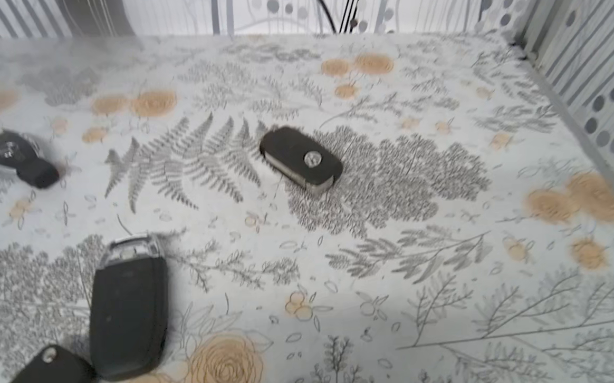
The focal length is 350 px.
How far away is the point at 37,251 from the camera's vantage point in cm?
22.7

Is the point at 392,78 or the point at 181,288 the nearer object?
the point at 181,288

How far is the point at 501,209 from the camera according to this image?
0.25 metres

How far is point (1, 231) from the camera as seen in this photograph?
0.24 meters

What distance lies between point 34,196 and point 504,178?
0.35 m

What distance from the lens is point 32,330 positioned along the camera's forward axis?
0.19 metres

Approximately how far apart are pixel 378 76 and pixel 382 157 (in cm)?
11.0

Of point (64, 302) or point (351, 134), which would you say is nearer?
point (64, 302)

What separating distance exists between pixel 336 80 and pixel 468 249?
19.8cm

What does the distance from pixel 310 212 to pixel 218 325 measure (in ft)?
0.31

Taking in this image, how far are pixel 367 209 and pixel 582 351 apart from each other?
14.1 centimetres

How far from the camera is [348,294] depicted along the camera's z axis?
20.9 cm

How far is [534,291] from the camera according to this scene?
21.2 centimetres

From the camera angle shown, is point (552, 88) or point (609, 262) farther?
point (552, 88)

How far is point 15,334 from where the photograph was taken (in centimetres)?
19.3

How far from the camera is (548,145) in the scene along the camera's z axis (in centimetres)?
29.5

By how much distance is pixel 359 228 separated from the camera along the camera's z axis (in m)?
0.24

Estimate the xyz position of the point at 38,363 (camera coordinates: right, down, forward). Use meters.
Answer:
(-0.131, 0.079, 0.168)

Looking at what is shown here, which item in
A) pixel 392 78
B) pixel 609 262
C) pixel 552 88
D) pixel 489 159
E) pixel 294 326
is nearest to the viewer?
pixel 294 326

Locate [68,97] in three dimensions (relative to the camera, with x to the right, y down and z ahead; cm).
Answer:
(-22.0, -8.0, 33.2)

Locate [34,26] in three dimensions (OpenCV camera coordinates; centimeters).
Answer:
(-32.2, -18.1, 42.8)

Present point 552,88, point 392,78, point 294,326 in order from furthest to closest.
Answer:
point 552,88, point 392,78, point 294,326

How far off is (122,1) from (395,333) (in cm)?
43.9
